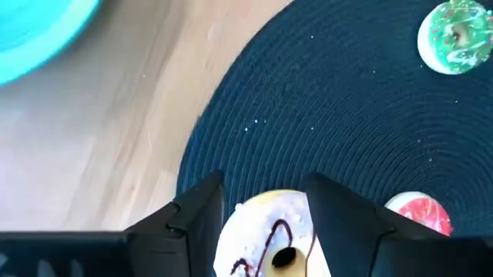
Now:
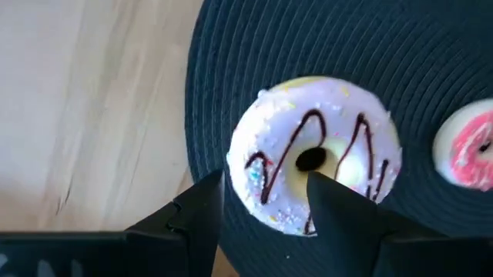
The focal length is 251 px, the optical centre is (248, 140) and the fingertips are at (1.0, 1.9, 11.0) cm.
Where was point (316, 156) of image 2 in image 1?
[289, 253]
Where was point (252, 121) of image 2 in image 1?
[233, 230]
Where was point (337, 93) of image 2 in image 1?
[296, 205]
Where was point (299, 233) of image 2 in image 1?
out of view
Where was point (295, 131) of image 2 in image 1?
[268, 238]
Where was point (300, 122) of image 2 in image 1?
[270, 231]
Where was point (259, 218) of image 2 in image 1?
out of view
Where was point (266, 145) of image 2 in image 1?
[246, 253]
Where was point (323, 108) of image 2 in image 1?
[287, 217]
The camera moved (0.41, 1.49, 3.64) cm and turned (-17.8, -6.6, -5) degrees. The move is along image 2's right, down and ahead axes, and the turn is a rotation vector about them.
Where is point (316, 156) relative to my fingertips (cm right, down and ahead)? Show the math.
Match in image 1: (289, 253)
Lens distortion: small, but the point shifts too little to triangulate reliably
Estimated depth ≈ 11.7 cm
Right of the camera = (x - centre x) * depth / focal length = (316 - 248) * 11.7 / 251 = 3.2 cm
Down from the camera = (y - centre y) * depth / focal length = (156 - 140) * 11.7 / 251 = 0.7 cm
Offset = (right, down, depth) - fingertips = (3.2, 0.7, 11.7) - (1.0, 1.9, 11.0) = (2.2, -1.2, 0.7) cm
Would the fingertips close on that exact spot? maybe
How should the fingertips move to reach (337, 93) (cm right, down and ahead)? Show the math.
Match in image 1: (296, 205)
Lens distortion: small
Corrected for the turn = (296, 205) rotated by (17.8, 6.6, 5) degrees = (322, 131)
Parallax in y = 131 - 93 = 38 px
Pixels from centre = 131 - 140 = -9 px
Depth = (focal length * move down - pixels from centre * move ahead) / parallax = (251 * 1.49 - (-9) * 3.64) / 38 = (373.99 - (-32.76)) / 38 = 406.75 / 38 = 10.7 cm
Right of the camera = (x - centre x) * depth / focal length = (337 - 248) * 10.7 / 251 = 3.8 cm
Down from the camera = (y - centre y) * depth / focal length = (93 - 140) * 10.7 / 251 = -2.0 cm
Offset = (right, down, depth) - fingertips = (3.8, -2.0, 10.7) - (1.0, 1.9, 11.0) = (2.8, -3.9, -0.3) cm
Would the fingertips close on that exact spot? no
